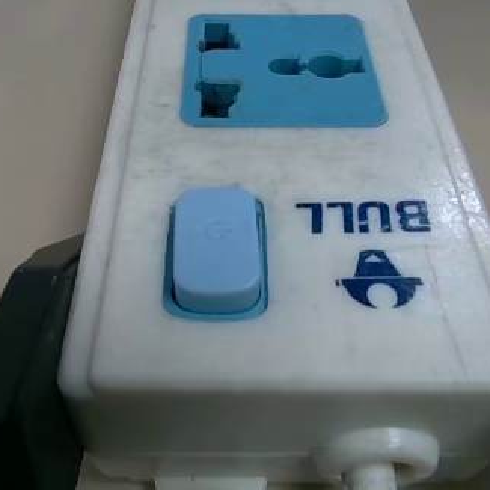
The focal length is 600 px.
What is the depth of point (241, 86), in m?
0.099
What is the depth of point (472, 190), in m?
0.083
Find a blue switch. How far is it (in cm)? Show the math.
Pixel: (216, 252)
Opposite edges: (172, 251), (261, 251)
Size in the image = 261 − 172 = 89 px
Physical size ≈ 1.1 cm
Depth = focal length × physical size ÷ size in the image = 600 × 1.1 ÷ 89 = 7.4 cm
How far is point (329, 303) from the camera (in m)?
0.071
